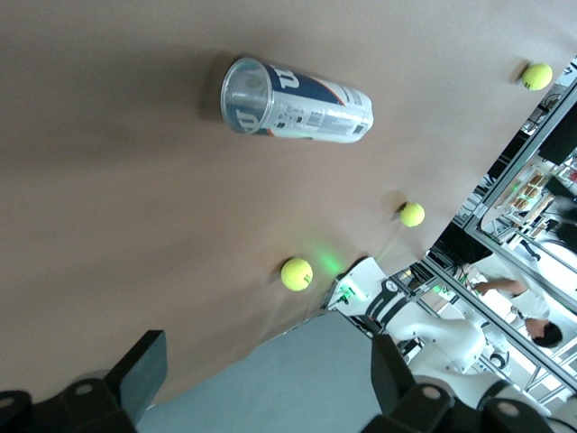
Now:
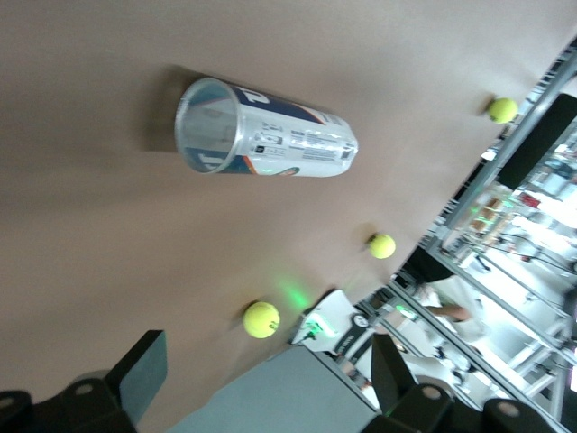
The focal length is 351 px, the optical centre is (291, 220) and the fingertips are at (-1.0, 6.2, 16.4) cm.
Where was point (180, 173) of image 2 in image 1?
[223, 134]
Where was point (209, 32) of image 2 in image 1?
[249, 19]
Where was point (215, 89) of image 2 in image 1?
[252, 67]
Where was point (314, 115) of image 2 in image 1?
[334, 92]
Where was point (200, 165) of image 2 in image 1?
[239, 127]
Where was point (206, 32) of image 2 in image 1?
[247, 20]
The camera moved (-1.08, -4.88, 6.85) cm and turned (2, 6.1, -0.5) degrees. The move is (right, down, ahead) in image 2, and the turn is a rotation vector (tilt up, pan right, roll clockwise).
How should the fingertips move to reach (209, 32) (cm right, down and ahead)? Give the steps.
Match in image 1: (249, 19)
Lens distortion: small
Without the rotation = (249, 19) rotated by (-2, -6.1, 0.5) degrees = (213, 31)
Parallax in x = 213 - 209 = 4 px, too small to triangulate
Depth: about 27.3 cm
Right of the camera: about -6.4 cm
Down from the camera: about -14.8 cm
From the fingertips = (right, down, depth) - fingertips = (-6.4, -14.8, 27.3) - (-1.0, 6.2, 16.4) = (-5.4, -21.0, 10.9) cm
Is that point where the fingertips would close? no
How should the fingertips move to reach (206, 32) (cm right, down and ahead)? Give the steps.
Match in image 1: (247, 20)
Lens distortion: too large to triangulate
Depth: about 27.1 cm
Right of the camera = (x - centre x) * depth / focal length = (206 - 291) * 27.1 / 351 = -6.6 cm
Down from the camera = (y - centre y) * depth / focal length = (32 - 220) * 27.1 / 351 = -14.5 cm
From the fingertips = (right, down, depth) - fingertips = (-6.6, -14.5, 27.1) - (-1.0, 6.2, 16.4) = (-5.6, -20.7, 10.7) cm
Is that point where the fingertips would close? no
